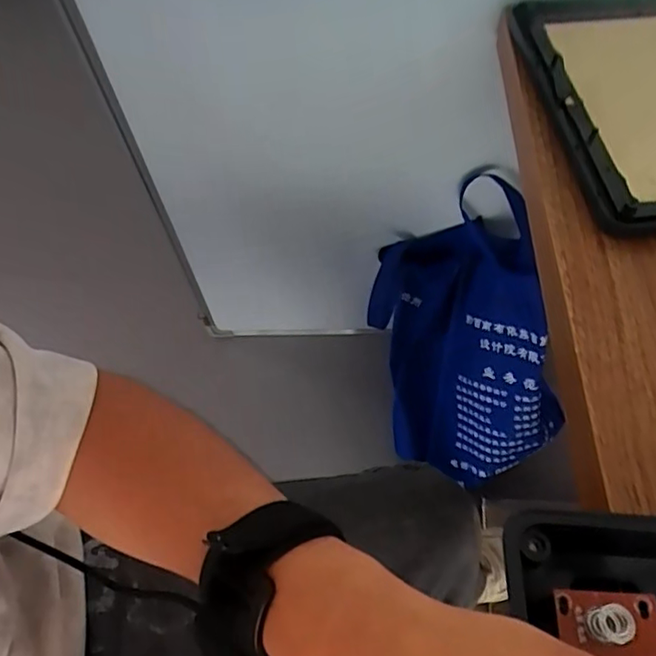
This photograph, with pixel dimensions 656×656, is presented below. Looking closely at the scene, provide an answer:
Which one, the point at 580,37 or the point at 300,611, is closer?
the point at 300,611

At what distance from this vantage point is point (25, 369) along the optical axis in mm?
291

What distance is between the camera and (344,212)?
0.819m

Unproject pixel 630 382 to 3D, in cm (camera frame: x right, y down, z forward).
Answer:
(17.0, 3.1, 31.6)

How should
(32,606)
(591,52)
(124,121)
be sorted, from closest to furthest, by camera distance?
1. (32,606)
2. (591,52)
3. (124,121)

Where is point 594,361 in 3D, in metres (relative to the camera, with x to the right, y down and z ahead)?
(0.153, 0.019, 0.321)

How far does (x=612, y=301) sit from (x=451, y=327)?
0.580 metres

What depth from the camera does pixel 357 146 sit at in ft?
2.193

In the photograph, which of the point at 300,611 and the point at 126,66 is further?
the point at 126,66

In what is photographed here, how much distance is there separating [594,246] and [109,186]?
790mm

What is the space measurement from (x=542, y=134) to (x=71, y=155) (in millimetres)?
781

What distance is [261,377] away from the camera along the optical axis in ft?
4.157

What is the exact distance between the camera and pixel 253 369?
1265mm

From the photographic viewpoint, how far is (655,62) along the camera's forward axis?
1.525 feet

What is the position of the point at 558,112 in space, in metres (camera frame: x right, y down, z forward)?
(0.179, -0.167, 0.435)

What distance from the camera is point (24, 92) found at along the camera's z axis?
34.50 inches

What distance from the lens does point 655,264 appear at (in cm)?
36.0

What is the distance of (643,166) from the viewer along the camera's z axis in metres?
0.403

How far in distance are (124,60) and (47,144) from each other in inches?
16.62

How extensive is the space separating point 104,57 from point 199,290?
0.523m

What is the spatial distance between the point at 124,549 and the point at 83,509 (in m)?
0.030

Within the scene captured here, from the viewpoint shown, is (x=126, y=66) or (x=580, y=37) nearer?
(x=580, y=37)

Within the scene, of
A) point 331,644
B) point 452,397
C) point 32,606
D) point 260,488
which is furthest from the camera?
point 452,397
